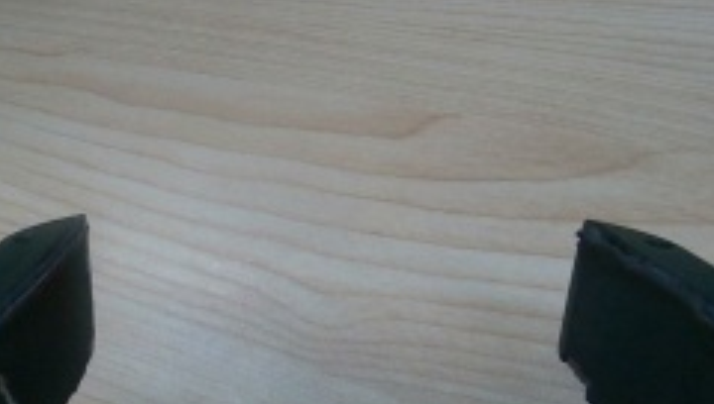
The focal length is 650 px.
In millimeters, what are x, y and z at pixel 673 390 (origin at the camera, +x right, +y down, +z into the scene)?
(36, 22, 80)

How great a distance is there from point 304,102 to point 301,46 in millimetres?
29

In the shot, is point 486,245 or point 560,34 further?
point 560,34

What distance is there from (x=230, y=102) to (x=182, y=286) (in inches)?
2.69

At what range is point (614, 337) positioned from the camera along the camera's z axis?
3.59 inches

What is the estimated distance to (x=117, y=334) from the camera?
0.139 meters

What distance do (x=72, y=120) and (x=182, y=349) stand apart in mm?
95

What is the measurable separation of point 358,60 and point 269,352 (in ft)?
0.342

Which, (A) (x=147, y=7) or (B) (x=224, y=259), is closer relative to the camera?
(B) (x=224, y=259)

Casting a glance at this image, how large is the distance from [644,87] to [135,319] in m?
0.148

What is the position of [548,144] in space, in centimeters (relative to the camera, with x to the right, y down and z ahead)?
(4.9, -1.5, 17.7)

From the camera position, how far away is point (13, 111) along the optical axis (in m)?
0.197

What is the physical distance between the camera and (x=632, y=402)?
0.088 meters

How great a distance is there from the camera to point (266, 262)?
152mm

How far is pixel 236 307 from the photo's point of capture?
0.144 meters

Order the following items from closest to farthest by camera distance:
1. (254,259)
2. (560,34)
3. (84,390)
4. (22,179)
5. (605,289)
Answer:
1. (605,289)
2. (84,390)
3. (254,259)
4. (22,179)
5. (560,34)

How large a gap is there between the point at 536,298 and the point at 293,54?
11.1cm

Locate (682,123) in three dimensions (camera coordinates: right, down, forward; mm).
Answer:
(82, -20, 180)

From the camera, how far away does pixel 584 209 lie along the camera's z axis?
161 mm

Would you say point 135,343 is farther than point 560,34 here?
No

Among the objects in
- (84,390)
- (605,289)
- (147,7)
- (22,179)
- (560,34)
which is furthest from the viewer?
(147,7)

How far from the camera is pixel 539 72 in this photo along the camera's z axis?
0.197m

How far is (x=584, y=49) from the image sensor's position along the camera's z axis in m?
0.204
